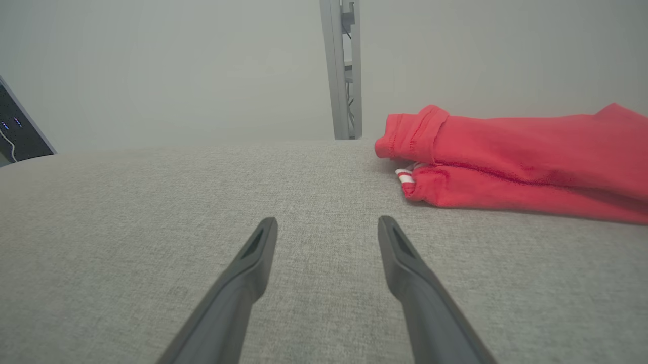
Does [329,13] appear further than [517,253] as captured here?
Yes

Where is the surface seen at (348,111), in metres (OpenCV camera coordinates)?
(0.055, -0.202, 0.559)

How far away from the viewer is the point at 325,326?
0.355ft

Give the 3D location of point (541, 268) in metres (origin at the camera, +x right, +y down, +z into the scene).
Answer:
(0.109, 0.034, 0.121)

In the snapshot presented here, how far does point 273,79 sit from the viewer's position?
0.533 metres

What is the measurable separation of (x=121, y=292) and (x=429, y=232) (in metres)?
0.177

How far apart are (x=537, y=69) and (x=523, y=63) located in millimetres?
29

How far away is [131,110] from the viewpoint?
645 mm

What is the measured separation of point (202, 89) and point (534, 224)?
654mm

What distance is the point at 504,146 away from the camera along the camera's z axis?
0.161 meters

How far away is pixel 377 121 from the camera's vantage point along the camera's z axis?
0.555 m

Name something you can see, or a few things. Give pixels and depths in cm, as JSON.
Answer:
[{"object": "plain pale wall", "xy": [152, 65], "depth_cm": 56.1}, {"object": "grey upright post", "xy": [340, 71], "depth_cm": 50.7}]

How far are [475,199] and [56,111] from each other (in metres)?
1.065

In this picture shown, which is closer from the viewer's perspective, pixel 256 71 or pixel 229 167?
pixel 229 167

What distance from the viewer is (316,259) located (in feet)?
0.453

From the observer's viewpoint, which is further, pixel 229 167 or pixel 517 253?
pixel 229 167

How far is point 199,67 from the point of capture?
1.794ft

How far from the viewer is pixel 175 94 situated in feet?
1.949
